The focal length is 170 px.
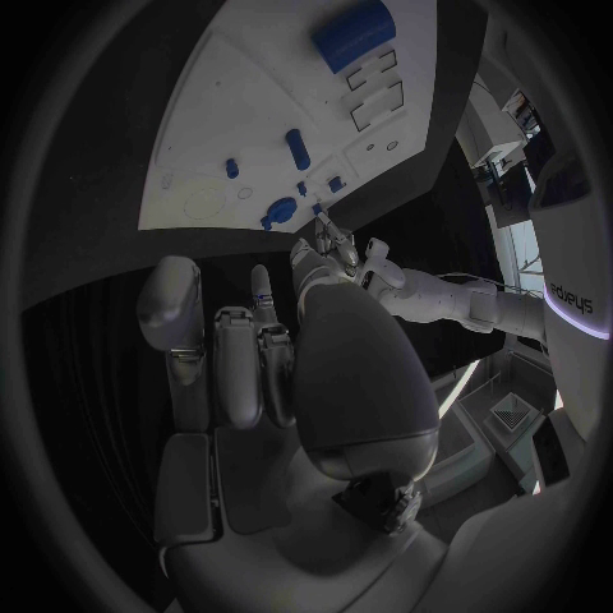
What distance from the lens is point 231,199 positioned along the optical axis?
0.23m

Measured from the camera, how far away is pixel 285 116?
13.1 cm

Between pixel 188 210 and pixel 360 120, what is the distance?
9.77 inches

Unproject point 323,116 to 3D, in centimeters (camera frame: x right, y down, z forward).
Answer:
(2.4, -17.5, 15.1)

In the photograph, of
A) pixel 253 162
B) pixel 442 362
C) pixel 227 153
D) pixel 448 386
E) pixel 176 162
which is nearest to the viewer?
pixel 176 162

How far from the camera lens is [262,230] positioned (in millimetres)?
390

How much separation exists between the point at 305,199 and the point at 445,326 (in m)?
1.27

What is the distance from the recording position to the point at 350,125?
175mm

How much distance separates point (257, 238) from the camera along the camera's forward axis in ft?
1.37

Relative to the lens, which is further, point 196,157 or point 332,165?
point 332,165

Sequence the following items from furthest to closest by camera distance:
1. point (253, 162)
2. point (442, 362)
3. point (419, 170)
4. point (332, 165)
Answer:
point (442, 362) → point (419, 170) → point (332, 165) → point (253, 162)

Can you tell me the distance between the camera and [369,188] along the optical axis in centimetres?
38.8

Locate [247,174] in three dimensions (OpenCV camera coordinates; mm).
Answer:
(-70, -134, 187)

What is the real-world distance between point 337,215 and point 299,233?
0.13 metres

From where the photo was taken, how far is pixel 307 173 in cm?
25.0

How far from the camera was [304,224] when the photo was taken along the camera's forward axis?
457 mm

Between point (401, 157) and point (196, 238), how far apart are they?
434 mm

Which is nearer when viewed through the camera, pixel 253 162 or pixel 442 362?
pixel 253 162

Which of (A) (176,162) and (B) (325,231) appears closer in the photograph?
(A) (176,162)

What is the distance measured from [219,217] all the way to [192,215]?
0.166ft

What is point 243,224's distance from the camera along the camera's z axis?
1.029ft

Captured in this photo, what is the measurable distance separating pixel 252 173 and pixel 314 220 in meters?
0.30

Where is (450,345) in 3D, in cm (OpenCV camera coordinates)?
(112.4, 24.3, 100.8)
